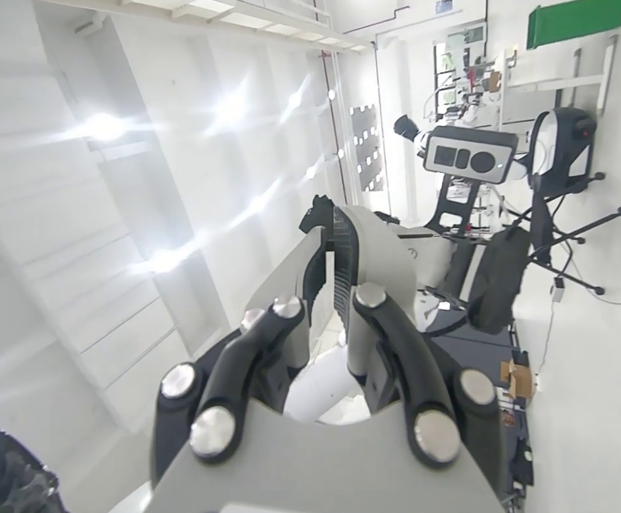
How far does the camera sit from the spot at [348, 289] (cm)? Roughly is fine. Say it as you would aloud.
twelve centimetres
How far does the camera sit from the spot at [233, 21] (cm)? Roughly is fine. Say it as you would aloud.
four hundred twenty-five centimetres
How far does the camera sit from the spot at [448, 384] (cm)? Roughly is fine. Say it as you would aloud.
eight centimetres
